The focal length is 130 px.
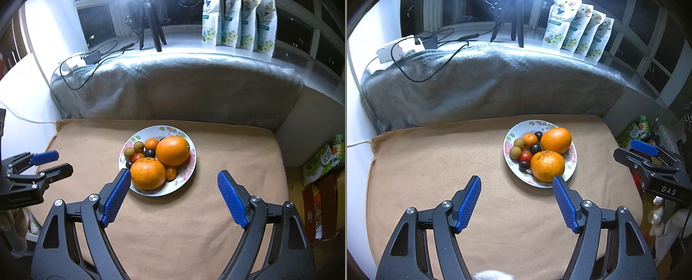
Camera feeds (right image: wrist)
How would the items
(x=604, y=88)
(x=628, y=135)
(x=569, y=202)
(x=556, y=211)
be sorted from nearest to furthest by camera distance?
(x=569, y=202)
(x=556, y=211)
(x=604, y=88)
(x=628, y=135)

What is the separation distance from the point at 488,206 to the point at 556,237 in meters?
0.162

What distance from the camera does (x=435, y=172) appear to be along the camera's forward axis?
259 mm

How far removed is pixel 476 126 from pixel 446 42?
302 mm

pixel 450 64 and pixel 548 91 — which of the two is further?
pixel 548 91

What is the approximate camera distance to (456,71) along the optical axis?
22.1 centimetres

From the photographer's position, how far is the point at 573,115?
414 mm

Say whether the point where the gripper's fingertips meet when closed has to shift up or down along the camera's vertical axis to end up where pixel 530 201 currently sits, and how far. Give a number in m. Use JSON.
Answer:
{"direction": "down", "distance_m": 0.091}

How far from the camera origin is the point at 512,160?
282mm

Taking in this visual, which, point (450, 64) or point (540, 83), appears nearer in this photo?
point (450, 64)

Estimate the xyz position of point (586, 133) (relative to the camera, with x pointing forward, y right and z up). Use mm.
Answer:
(392, 229, 31)

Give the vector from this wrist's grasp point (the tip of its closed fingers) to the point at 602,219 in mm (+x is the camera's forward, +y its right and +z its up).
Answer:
(-69, 55, -15)

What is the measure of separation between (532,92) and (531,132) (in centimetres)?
10.3

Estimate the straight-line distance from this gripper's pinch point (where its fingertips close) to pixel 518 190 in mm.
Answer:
155

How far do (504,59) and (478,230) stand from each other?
347mm

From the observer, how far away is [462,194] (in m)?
0.085

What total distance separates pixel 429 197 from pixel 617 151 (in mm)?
355

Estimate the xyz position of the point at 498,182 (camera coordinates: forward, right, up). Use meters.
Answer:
(0.273, -0.043, -0.087)

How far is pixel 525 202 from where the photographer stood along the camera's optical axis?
0.255m

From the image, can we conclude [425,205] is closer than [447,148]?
Yes

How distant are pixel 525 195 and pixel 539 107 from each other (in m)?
0.238

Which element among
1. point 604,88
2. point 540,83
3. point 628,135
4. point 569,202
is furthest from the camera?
point 628,135

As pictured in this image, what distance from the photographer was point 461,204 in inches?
2.89

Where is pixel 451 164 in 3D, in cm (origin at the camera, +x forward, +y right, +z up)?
(27.7, -15.5, -5.1)

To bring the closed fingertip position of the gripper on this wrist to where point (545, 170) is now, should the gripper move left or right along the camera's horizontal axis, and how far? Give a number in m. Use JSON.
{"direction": "right", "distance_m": 0.051}

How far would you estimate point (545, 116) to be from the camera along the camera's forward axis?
0.386 metres

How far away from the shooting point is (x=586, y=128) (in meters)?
0.403
